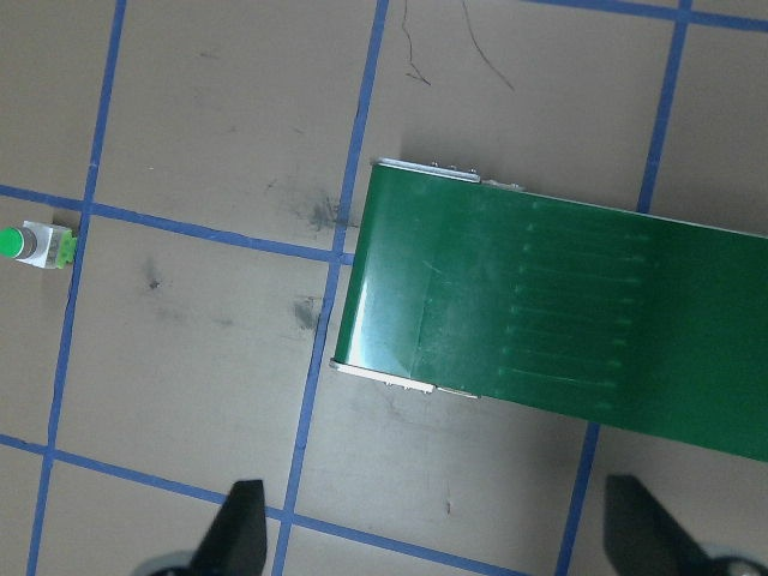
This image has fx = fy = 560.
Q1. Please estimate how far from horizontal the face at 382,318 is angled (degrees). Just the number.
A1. 3

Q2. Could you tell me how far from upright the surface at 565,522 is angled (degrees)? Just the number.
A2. 90

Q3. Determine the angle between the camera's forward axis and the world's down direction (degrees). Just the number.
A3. 9

